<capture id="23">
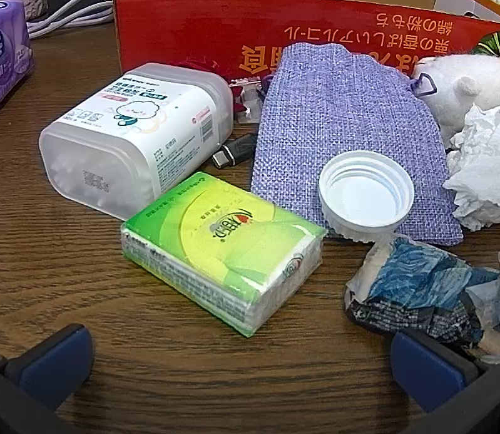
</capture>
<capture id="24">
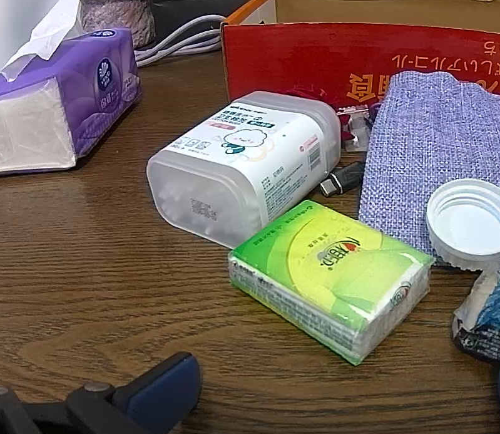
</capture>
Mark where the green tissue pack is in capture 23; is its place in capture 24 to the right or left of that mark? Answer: Right.
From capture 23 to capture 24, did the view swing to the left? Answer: Yes.
